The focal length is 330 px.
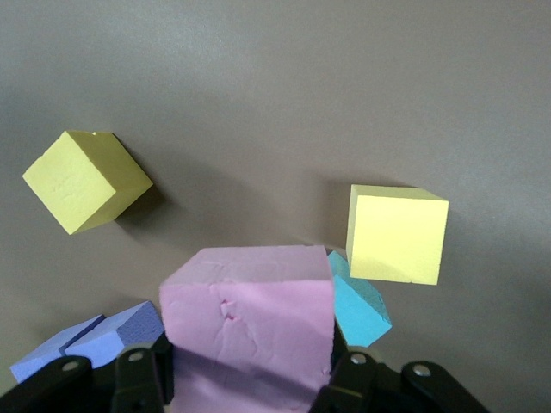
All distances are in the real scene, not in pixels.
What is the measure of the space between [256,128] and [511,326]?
0.930 ft

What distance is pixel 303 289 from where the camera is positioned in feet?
0.366

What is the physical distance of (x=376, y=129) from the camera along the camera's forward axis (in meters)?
0.277

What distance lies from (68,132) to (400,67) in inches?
10.51

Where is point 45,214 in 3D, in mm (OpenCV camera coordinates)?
(-240, 5, 341)

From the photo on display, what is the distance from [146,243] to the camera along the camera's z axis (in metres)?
0.329

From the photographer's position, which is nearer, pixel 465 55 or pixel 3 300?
pixel 465 55

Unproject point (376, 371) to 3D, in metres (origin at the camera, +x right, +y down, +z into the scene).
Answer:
(0.032, 0.052, 0.107)

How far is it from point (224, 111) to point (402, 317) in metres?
0.246

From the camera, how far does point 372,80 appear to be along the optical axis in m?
0.270

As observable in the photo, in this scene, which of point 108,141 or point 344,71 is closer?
point 344,71

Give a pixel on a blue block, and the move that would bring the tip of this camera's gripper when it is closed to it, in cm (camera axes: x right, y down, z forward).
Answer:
(356, 305), offset (6.9, 0.8, 8.3)

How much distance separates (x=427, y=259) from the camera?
0.749 feet

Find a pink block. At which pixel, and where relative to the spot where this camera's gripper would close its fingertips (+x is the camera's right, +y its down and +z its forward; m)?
(250, 328), offset (0.001, -0.021, -0.049)

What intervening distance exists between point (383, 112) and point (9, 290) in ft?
1.410

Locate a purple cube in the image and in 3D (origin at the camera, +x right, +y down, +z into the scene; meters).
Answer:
(95, 340), at (-0.159, 0.114, 0.289)

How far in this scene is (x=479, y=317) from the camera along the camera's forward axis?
0.293 meters

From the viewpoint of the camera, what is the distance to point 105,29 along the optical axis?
296 millimetres

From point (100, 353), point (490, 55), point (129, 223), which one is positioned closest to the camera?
point (490, 55)

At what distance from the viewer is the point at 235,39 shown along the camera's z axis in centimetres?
28.1
